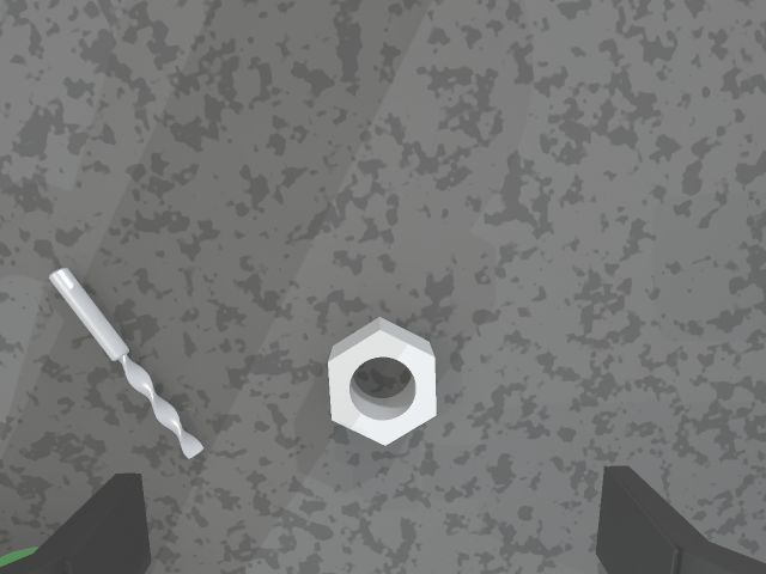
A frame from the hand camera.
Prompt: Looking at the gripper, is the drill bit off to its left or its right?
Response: Left

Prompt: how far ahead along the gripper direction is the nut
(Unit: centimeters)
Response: 5.3 centimetres

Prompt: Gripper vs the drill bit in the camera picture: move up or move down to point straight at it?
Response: Up

